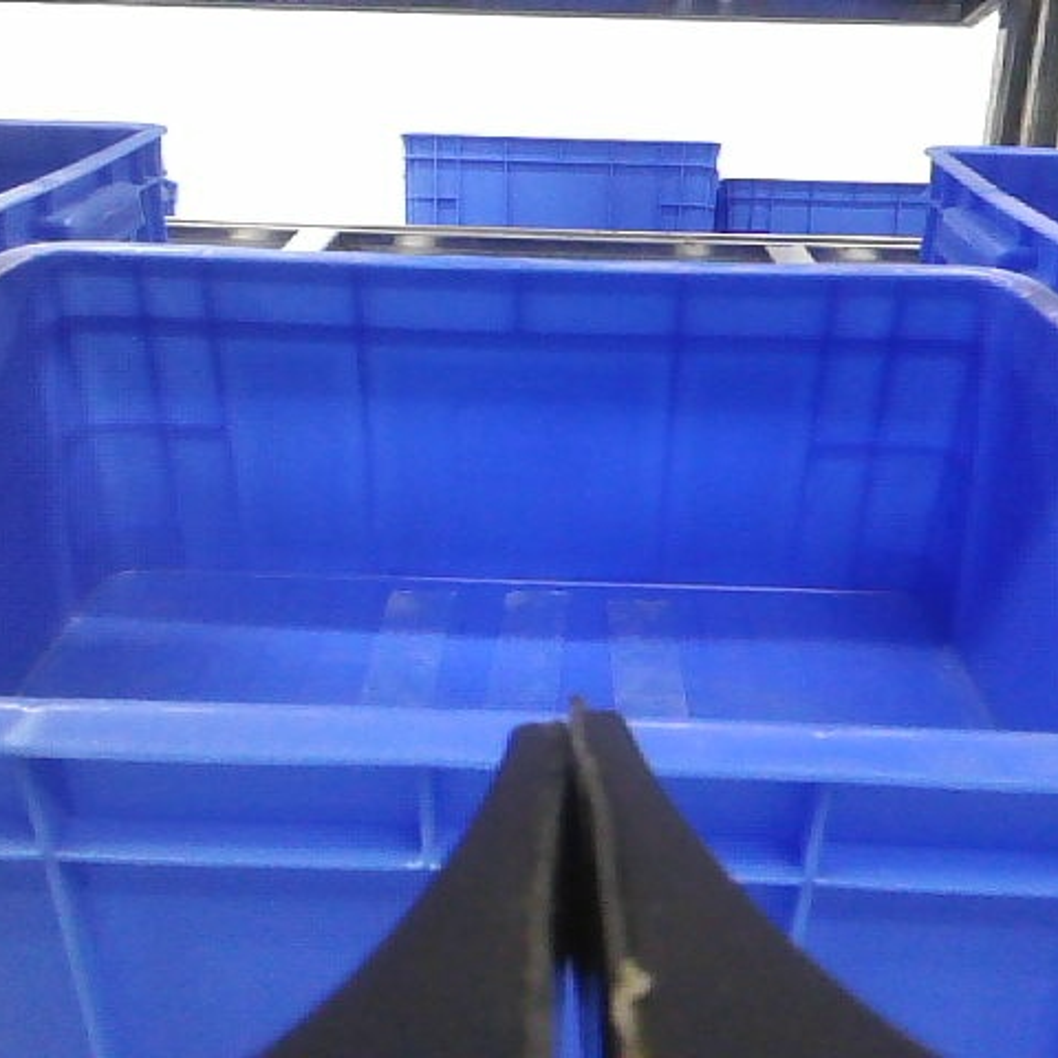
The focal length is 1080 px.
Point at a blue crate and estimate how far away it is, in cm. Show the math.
Pixel: (479, 181)
Edges: (407, 179), (716, 188)
Span in pixels = sqrt((716 - 407)^2 + (188 - 179)^2) = 309 px
True span ≈ 38.0 cm
Distance = focal length * true span / span in pixels = 1080 * 38.0 / 309 = 132.8 cm
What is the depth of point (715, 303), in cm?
46.3
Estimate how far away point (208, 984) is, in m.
0.218
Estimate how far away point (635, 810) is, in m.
0.091
